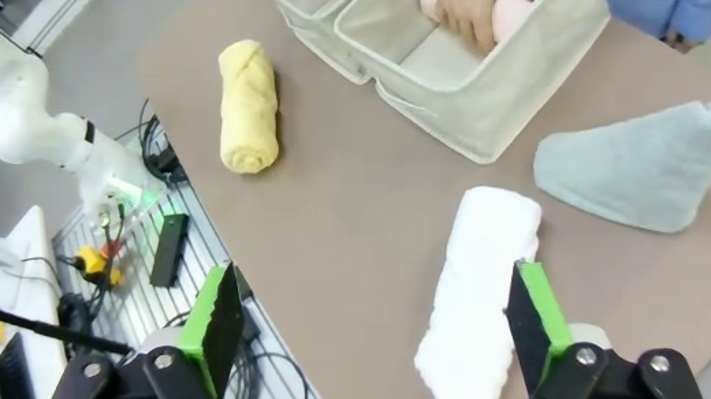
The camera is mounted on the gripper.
For my lab report, what is the width of the yellow roll at [248, 142]? Answer in metres.
0.082 m
what is distance of the grey cone at [643, 172] to the camera
Answer in metres.
0.378 m or so.
What distance is there between the yellow roll at [248, 142] and the grey cone at [643, 172]? Answer in metres.
0.488 m or so.
